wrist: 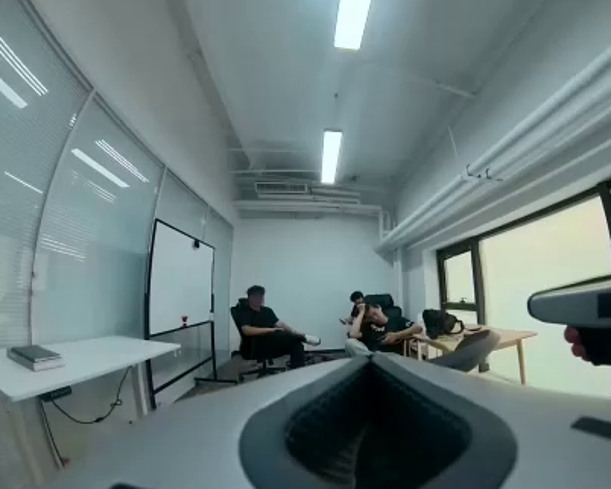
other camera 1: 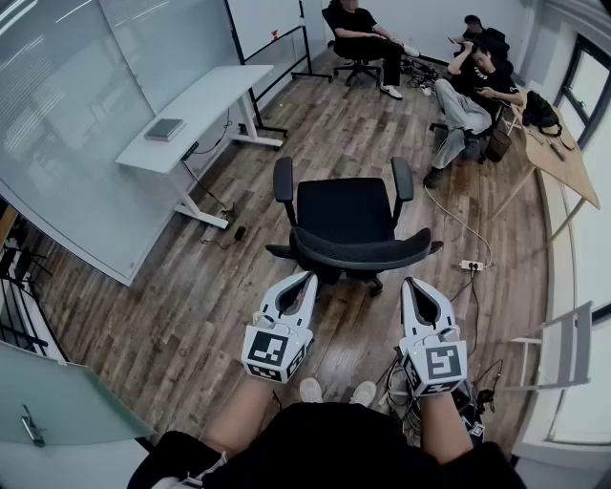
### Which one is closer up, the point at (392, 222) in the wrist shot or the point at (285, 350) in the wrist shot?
The point at (285, 350) in the wrist shot.

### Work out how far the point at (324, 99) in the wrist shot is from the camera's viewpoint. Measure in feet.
7.9 ft.

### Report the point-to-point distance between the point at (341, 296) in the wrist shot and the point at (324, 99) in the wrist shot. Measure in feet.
9.7 ft.

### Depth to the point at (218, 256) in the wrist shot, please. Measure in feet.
11.4 ft.

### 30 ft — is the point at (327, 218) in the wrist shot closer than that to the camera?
Yep.

